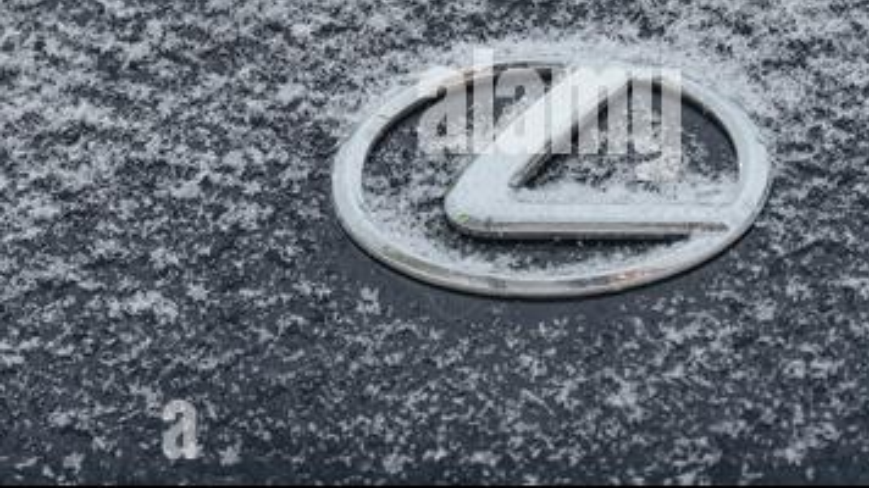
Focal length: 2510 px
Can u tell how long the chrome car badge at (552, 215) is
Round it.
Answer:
9 cm
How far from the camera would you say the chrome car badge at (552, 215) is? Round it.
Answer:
54 cm
